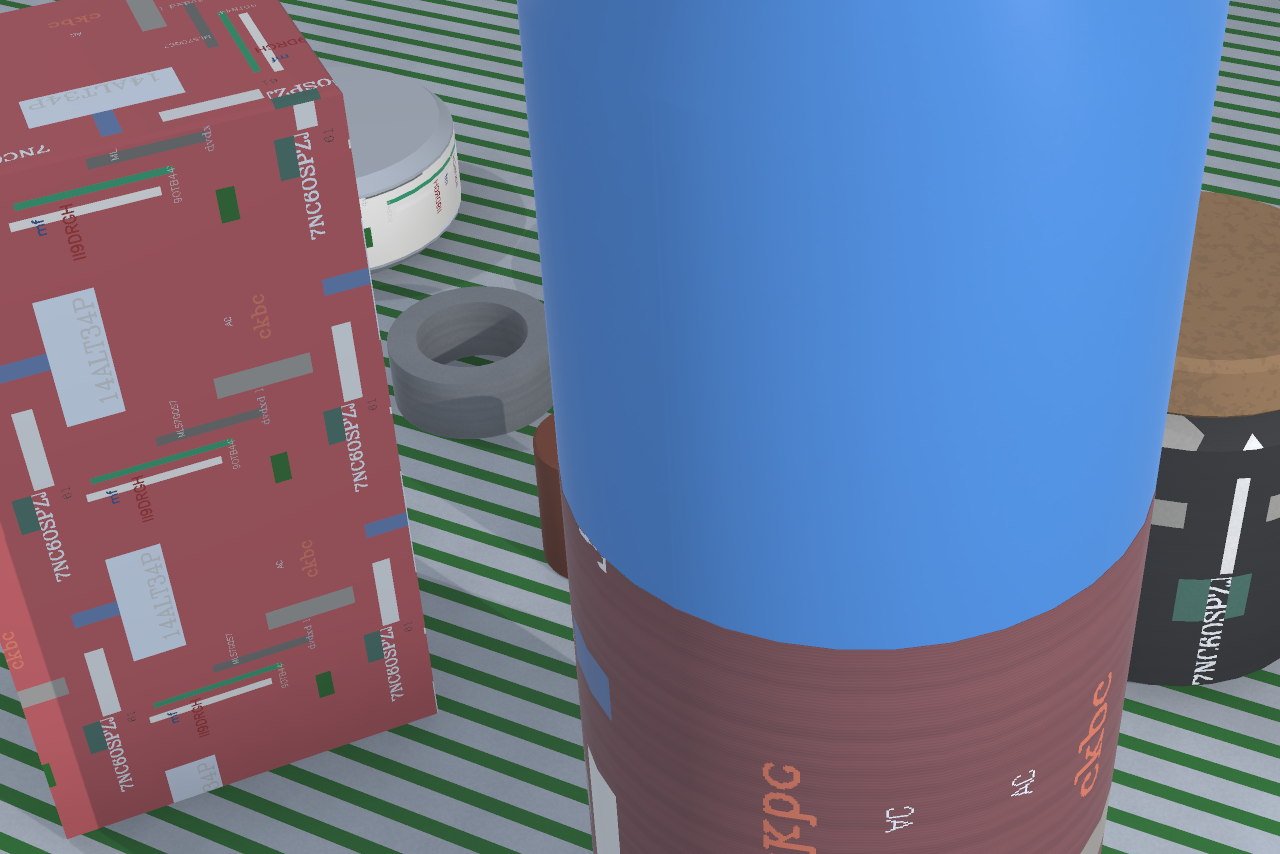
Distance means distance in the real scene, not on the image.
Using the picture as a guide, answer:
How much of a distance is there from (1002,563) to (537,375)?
30.6 centimetres

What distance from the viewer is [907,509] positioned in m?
0.24

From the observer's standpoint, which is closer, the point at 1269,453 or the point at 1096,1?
the point at 1096,1

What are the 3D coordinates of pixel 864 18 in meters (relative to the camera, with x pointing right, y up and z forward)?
(0.024, 0.043, 0.208)

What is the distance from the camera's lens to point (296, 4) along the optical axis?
774 millimetres

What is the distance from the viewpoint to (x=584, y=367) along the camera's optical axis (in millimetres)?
255

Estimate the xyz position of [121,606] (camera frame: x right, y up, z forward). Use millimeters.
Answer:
(-108, -37, 409)

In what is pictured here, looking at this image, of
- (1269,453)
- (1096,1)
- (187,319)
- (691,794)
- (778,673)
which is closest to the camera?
(1096,1)

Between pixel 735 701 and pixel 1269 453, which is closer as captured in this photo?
pixel 735 701

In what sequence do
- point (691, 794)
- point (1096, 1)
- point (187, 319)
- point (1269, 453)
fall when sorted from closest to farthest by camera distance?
point (1096, 1)
point (691, 794)
point (187, 319)
point (1269, 453)

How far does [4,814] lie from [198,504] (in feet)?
0.33

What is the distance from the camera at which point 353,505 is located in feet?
1.38

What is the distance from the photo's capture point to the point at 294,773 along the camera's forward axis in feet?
1.49

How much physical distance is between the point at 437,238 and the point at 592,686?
0.35 meters

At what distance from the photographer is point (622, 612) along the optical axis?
0.905 feet

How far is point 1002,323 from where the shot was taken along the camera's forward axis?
0.746ft

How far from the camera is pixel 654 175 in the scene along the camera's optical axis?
0.734 ft

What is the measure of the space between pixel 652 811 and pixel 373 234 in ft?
1.12

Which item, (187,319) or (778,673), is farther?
(187,319)

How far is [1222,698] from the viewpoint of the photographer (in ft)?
1.50

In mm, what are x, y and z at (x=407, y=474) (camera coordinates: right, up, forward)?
(-64, -13, 537)

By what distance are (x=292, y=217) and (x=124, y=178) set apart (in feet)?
0.11

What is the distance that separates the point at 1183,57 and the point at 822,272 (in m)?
0.05
